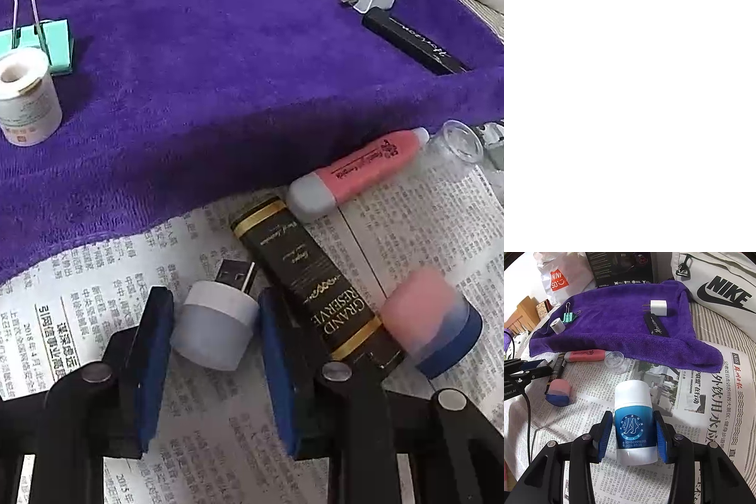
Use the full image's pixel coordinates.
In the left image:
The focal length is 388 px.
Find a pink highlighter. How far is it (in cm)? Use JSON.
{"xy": [358, 173], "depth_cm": 14.8}
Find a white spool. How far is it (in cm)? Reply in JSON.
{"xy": [21, 99], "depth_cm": 12.7}
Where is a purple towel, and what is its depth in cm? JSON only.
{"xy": [220, 65], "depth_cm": 18.2}
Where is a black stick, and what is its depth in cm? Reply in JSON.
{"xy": [412, 40], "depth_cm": 20.1}
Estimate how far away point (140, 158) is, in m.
0.114
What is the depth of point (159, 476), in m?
0.097
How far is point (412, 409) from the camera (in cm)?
6.7
